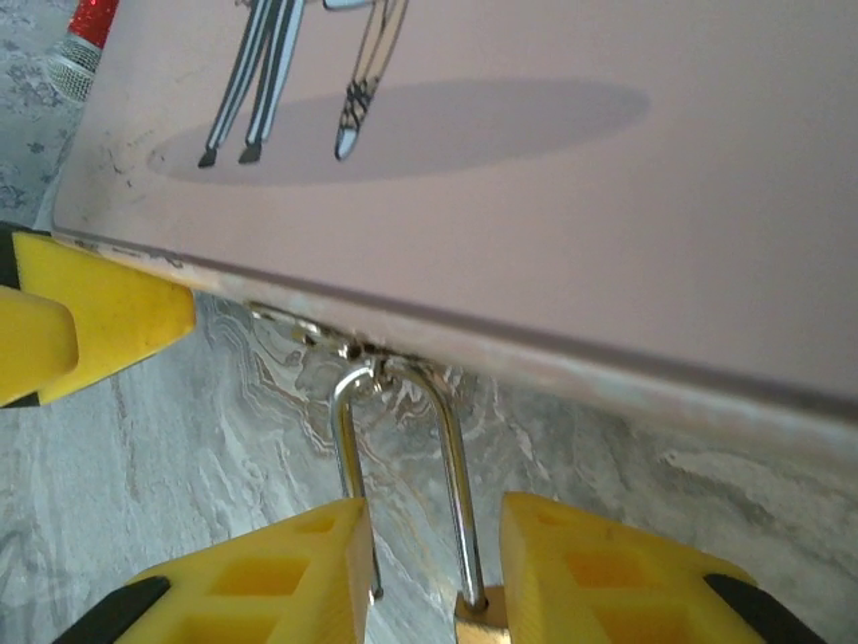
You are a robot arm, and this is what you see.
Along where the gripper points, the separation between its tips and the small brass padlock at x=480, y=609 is 0.7 cm.
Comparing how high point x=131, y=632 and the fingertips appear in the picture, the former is lower.
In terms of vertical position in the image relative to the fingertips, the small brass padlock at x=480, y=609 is further down.
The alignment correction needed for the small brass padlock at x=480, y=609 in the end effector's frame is 1.0 cm right and 3.4 cm down.
